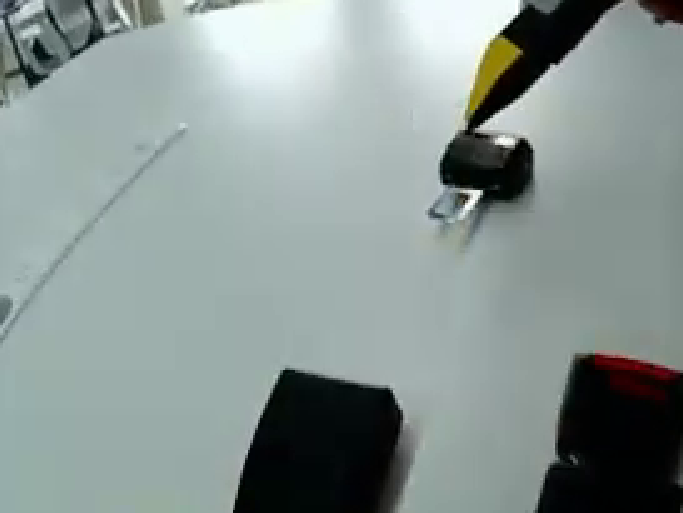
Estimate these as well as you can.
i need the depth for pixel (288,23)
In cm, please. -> approximately 67.1cm
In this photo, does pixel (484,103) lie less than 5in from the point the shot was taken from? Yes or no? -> no
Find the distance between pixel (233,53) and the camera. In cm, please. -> approximately 62.0cm
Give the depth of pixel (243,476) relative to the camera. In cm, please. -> approximately 18.3cm
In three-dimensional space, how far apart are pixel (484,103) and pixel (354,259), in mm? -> approximately 109mm
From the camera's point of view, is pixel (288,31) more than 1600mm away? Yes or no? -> no
